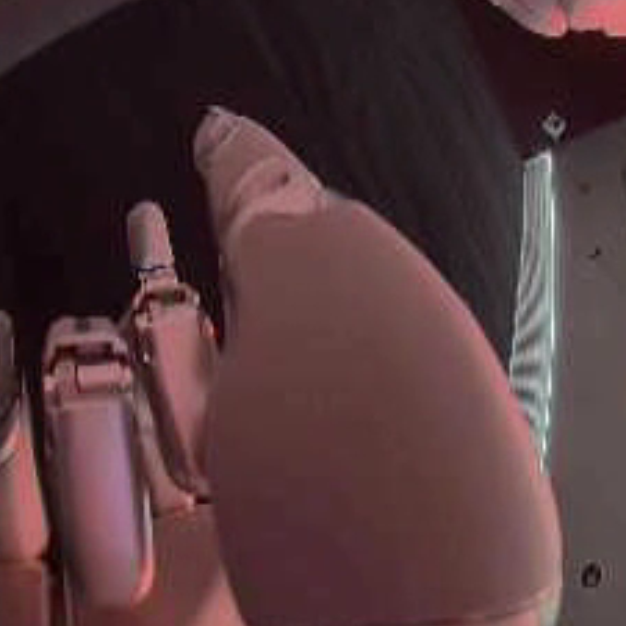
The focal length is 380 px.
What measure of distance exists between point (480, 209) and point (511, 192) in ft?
2.24

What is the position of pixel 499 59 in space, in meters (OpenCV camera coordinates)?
(1.392, -1.407, 2.283)

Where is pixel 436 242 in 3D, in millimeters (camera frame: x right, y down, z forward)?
(481, -213, 1409)

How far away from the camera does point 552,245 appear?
6.823 ft

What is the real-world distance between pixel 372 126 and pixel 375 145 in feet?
0.18

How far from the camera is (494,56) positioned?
2281 mm

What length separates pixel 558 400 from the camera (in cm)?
156.1

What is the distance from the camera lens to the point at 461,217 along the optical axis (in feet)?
5.28

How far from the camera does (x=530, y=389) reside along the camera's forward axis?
1678mm

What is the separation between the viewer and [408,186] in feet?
4.29

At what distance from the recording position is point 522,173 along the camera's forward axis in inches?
100.99

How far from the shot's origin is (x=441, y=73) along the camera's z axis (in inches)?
66.37

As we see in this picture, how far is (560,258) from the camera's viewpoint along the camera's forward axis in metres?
1.98

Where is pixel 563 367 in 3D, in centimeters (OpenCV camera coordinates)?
(123.6, 22.4, 163.2)
